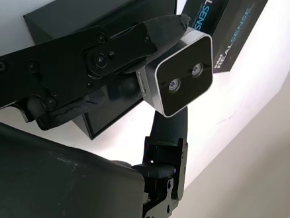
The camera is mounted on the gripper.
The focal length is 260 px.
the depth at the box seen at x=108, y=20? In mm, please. 116mm, roughly.
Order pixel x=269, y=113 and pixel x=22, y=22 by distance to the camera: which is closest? Closer: pixel x=22, y=22
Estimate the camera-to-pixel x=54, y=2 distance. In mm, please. Depth: 132mm.
